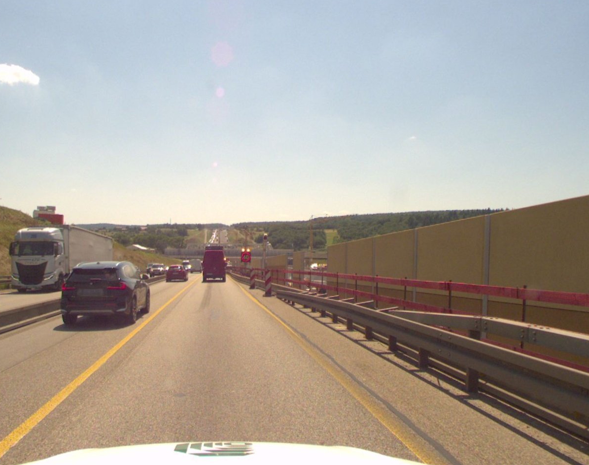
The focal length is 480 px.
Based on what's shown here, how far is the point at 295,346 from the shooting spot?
341 inches

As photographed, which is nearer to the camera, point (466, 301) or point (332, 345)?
point (332, 345)

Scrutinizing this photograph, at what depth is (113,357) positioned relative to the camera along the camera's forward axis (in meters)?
7.31

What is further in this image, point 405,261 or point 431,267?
point 405,261

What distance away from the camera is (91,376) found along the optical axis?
6017 mm

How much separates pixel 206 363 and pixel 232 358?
536 millimetres

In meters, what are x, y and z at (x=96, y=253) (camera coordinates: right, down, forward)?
(-15.30, 1.59, 34.38)

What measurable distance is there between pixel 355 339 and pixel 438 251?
9.58 meters

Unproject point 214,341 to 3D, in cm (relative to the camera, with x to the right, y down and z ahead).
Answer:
(-159, 209, 899)

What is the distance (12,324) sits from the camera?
33.6ft

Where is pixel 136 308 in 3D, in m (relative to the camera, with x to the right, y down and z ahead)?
(-4.35, 2.02, 12.33)

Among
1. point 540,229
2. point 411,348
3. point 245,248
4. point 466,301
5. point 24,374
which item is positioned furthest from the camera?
point 245,248

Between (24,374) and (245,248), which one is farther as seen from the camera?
(245,248)

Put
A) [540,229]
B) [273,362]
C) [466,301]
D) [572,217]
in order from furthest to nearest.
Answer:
[466,301], [540,229], [572,217], [273,362]

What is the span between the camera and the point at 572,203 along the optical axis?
39.7ft

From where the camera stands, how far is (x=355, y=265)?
2816cm

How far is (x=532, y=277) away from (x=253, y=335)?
7.55m

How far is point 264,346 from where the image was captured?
343 inches

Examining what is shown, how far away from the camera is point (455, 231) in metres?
17.1

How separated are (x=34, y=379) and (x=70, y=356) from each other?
1.52 meters

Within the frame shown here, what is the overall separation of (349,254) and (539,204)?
1686 cm

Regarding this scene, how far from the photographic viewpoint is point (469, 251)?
16.2 m

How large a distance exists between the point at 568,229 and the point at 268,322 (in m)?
7.09
